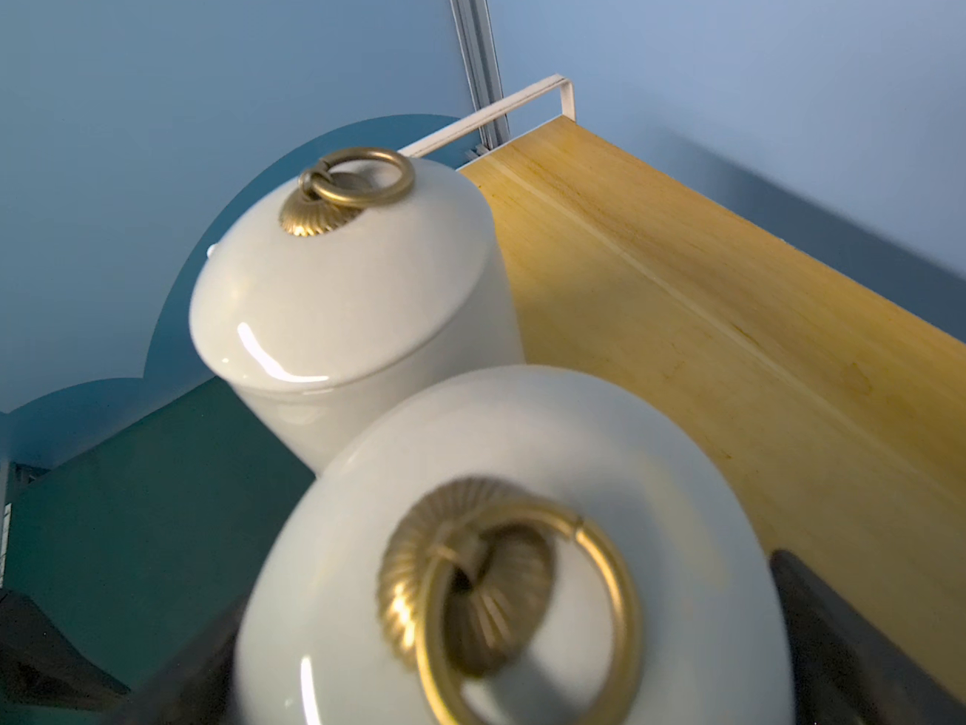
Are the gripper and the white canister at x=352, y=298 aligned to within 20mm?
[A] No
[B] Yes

A

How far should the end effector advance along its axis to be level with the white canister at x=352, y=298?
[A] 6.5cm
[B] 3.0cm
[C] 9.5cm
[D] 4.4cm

B

